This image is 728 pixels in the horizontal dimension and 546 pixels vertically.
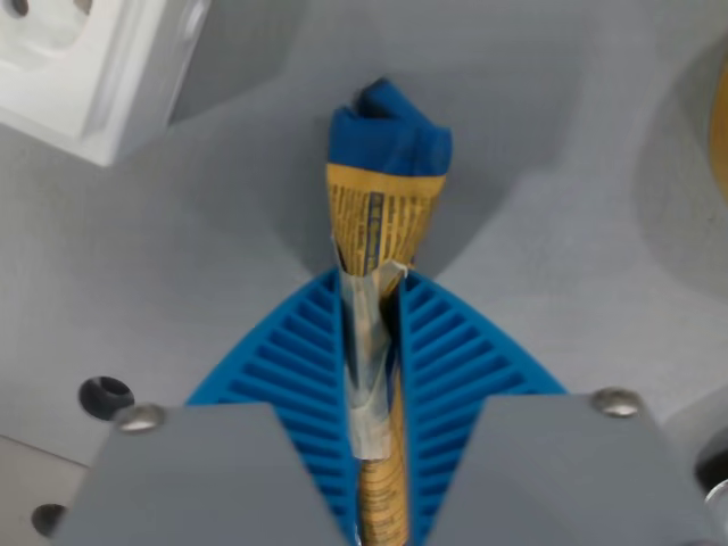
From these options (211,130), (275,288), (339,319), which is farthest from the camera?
(275,288)

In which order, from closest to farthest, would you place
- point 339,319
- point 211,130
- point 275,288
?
point 339,319 < point 211,130 < point 275,288

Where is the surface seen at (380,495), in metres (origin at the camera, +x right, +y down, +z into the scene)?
(0.004, 0.060, 0.191)

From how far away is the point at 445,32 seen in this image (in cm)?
17.3

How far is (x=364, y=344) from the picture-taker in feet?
0.56

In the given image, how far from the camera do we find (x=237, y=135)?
7.25 inches

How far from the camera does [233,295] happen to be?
8.07 inches

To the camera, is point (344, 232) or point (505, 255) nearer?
point (344, 232)

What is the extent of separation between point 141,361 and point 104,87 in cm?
10.5

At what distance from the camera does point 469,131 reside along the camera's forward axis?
18.4cm

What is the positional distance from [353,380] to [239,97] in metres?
0.08

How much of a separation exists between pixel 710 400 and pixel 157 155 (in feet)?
0.61

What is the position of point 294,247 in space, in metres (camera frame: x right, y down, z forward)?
(-0.021, -0.009, 0.198)

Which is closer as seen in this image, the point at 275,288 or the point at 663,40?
the point at 663,40

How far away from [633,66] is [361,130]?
74mm

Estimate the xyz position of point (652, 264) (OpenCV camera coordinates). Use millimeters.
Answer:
(83, -5, 201)

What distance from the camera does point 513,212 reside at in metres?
0.19

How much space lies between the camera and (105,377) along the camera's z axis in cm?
21.7

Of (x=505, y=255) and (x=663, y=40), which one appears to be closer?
(x=663, y=40)

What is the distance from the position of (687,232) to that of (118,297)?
0.17 m

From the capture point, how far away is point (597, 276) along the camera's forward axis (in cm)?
20.3

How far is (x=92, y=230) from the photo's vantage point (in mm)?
196

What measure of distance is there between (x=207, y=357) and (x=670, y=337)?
143 mm
